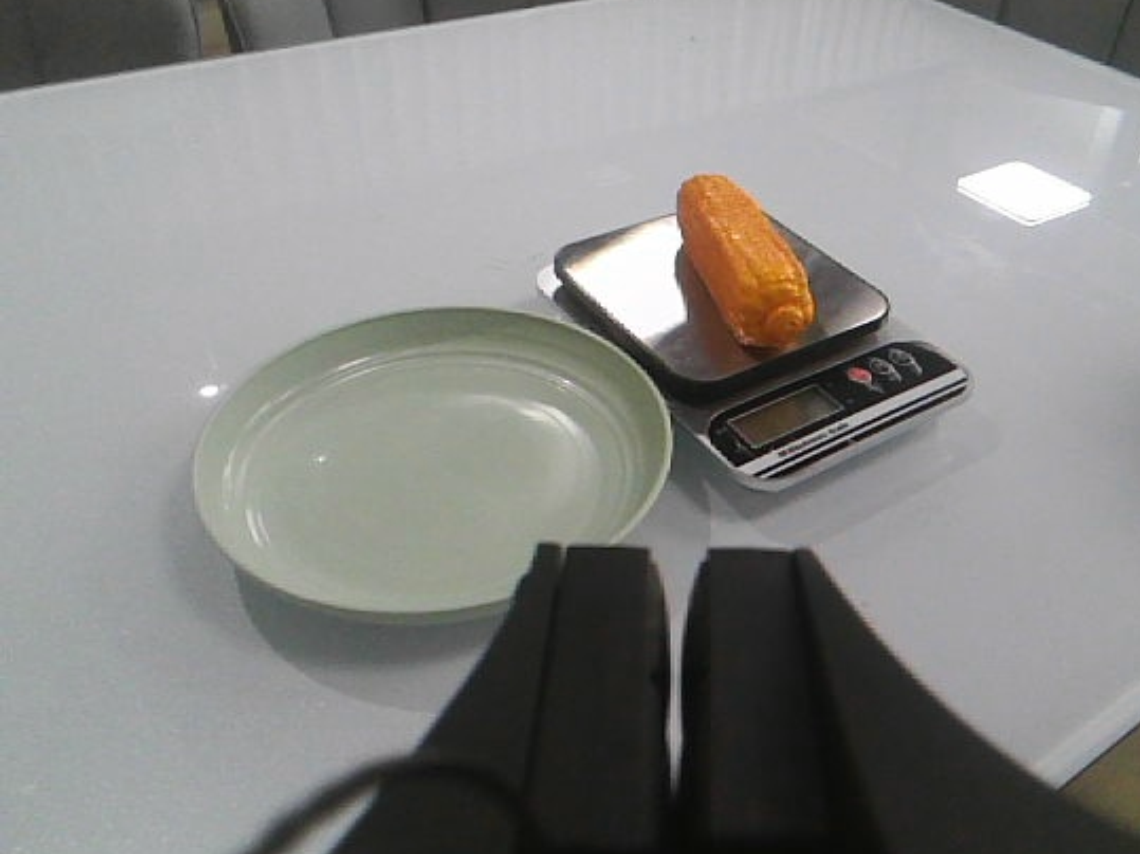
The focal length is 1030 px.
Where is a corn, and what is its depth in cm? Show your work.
Position in the image: (745, 261)
Endpoints: (702, 282), (781, 237)
Size in the image = sqrt((781 - 702)**2 + (282 - 237)**2) = 91 px
Actual size ~ 4.4 cm
Depth = focal length * actual size / size in the image = 1030 * 4.4 / 91 = 49.8 cm
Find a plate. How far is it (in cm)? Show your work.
Position in the image: (383, 476)
Endpoints: (195, 465), (669, 465)
Size in the image = 669 - 195 = 474 px
Actual size ~ 19.2 cm
Depth = focal length * actual size / size in the image = 1030 * 19.2 / 474 = 41.7 cm
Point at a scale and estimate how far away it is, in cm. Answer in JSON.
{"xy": [792, 413], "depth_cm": 47.8}
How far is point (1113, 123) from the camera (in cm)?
83.6
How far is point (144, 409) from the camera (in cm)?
49.4
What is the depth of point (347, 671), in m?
0.382
